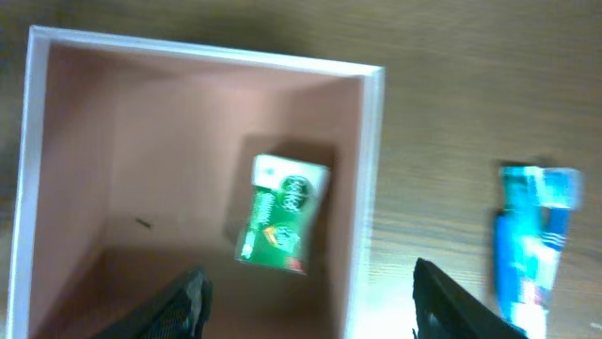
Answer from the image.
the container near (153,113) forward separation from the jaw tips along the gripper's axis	18 cm
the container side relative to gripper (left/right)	left
